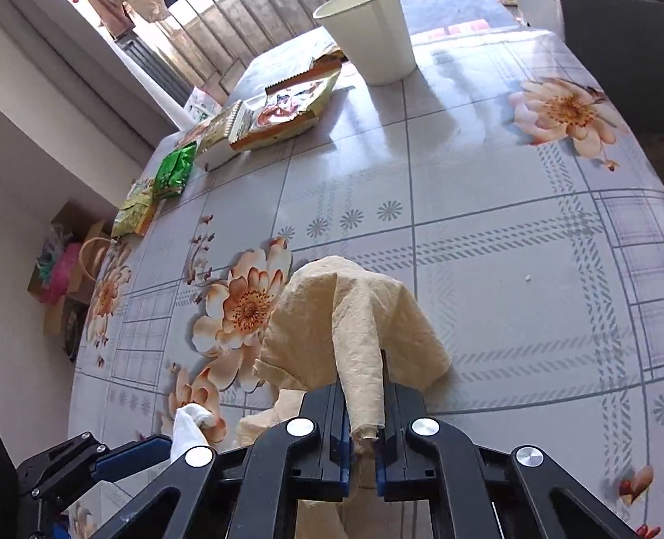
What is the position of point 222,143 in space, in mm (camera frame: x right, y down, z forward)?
(-111, -125, 303)

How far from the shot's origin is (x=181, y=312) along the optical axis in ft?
0.779

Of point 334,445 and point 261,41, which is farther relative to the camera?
point 261,41

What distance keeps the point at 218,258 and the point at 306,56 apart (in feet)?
1.440

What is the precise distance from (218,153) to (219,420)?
0.253m

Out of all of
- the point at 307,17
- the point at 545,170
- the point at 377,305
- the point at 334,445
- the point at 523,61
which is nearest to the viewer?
the point at 334,445

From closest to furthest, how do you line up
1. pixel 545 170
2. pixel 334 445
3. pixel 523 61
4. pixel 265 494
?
pixel 265 494
pixel 334 445
pixel 545 170
pixel 523 61

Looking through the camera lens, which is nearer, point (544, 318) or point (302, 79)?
point (544, 318)

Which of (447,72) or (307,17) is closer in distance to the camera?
(447,72)

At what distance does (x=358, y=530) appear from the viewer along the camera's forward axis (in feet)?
0.357

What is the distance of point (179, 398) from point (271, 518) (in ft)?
0.599

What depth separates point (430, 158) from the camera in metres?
0.184

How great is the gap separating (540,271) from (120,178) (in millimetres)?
1316

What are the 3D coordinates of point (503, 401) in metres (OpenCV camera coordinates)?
(0.065, 0.050, 0.108)

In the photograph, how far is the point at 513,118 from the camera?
0.168 metres

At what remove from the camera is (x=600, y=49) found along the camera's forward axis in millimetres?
363

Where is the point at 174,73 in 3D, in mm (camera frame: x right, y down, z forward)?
(-790, -950, 1280)

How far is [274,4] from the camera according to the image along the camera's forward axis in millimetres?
1498

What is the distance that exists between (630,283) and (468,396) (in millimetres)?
86

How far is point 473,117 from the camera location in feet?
0.606

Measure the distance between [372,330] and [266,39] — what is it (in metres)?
2.266

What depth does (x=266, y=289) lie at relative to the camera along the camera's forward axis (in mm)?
200

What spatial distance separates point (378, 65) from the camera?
0.248 metres
